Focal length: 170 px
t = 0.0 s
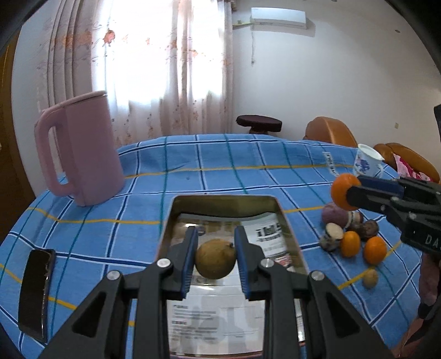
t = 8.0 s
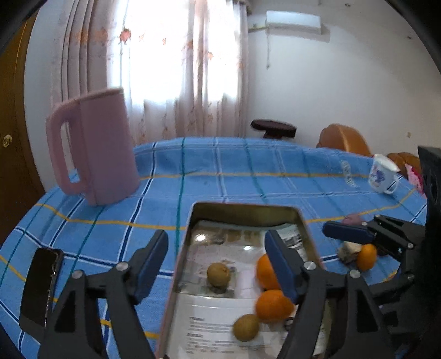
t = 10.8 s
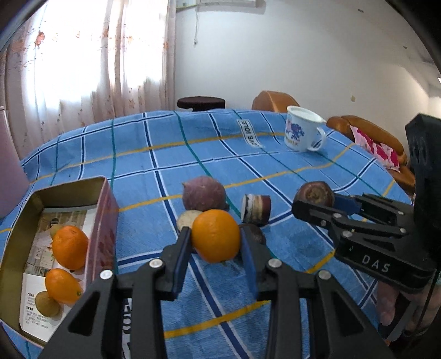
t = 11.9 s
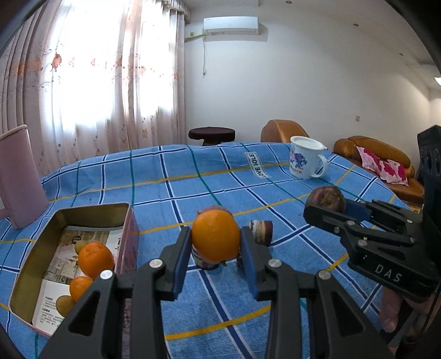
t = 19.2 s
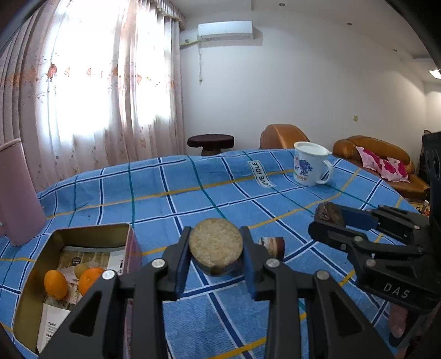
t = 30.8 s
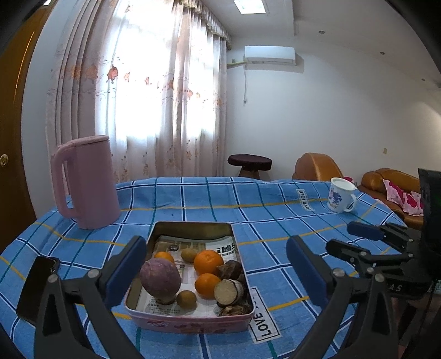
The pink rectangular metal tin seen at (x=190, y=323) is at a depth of 13cm.
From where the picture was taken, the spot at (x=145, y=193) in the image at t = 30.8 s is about 46cm away.
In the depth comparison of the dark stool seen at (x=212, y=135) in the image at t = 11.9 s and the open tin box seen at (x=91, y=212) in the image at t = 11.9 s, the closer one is the open tin box.
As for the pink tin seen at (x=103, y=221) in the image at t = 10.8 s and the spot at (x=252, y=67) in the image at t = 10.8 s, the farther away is the spot at (x=252, y=67) in the image at t = 10.8 s.
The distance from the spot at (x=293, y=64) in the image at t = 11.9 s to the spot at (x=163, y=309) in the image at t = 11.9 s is 281cm.
